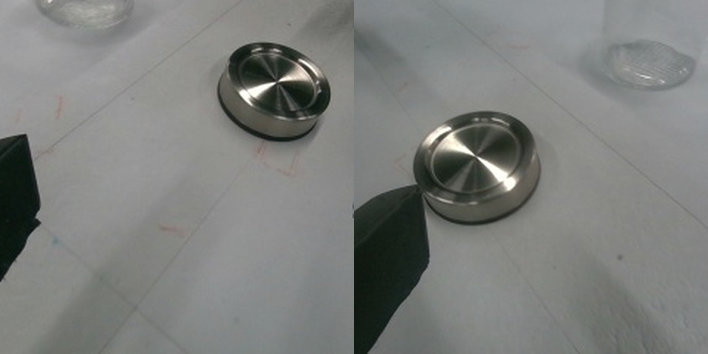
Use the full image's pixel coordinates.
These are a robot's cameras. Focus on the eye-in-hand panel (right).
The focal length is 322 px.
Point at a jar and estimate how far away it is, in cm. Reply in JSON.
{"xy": [652, 50], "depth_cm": 26.9}
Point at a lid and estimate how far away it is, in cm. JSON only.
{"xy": [478, 165], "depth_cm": 18.3}
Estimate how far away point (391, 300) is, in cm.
7.1
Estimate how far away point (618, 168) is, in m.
0.20
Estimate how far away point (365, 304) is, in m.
0.06
